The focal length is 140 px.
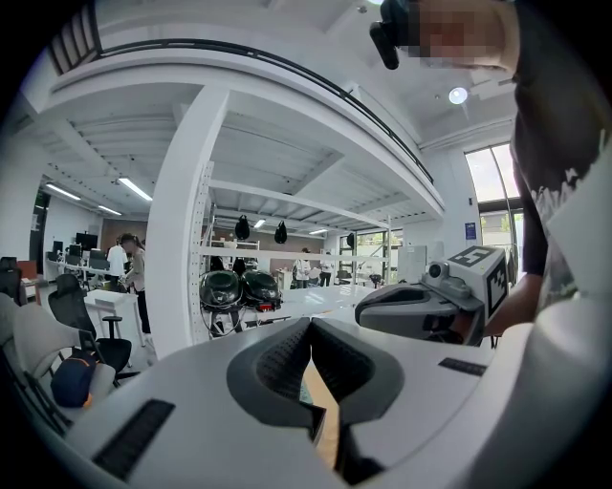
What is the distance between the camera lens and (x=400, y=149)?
1.65 metres

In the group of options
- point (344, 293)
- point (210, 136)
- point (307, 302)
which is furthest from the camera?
point (344, 293)

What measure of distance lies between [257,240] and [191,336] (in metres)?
4.02

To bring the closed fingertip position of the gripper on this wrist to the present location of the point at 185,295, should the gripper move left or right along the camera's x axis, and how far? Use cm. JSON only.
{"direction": "left", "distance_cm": 68.3}

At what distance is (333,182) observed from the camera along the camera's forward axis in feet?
8.55

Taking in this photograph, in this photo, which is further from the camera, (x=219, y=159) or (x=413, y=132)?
(x=413, y=132)

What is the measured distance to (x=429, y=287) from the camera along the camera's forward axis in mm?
160

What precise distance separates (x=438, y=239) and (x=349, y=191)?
2.96 meters

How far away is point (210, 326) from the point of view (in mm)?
689

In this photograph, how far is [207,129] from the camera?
0.64 meters

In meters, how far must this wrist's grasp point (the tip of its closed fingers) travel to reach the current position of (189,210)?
0.90

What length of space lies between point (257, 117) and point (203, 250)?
120.3cm

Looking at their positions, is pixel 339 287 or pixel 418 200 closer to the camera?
pixel 339 287

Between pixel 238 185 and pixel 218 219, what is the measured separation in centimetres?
431.6

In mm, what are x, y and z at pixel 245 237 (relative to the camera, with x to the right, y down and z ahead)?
(-612, -77, 1367)

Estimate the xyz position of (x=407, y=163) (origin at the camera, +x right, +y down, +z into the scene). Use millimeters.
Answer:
(1544, -1253, 1790)

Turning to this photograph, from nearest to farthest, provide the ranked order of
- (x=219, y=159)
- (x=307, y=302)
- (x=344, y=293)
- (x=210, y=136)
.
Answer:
(x=210, y=136), (x=307, y=302), (x=344, y=293), (x=219, y=159)

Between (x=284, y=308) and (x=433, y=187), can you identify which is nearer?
(x=284, y=308)

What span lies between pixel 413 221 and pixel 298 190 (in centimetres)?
365.3

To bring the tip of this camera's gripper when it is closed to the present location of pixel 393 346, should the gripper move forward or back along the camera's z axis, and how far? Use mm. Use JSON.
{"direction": "back", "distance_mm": 49}

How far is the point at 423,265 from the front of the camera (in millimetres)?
3362

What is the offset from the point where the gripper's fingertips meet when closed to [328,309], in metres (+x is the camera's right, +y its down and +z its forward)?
(0.167, 0.481, 1.014)

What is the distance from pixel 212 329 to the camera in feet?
2.23

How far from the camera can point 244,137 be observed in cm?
146.9

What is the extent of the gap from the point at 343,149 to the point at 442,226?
3831 millimetres

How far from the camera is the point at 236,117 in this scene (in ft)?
3.87

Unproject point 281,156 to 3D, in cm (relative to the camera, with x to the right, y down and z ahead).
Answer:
(-36.8, -128.8, 188.3)
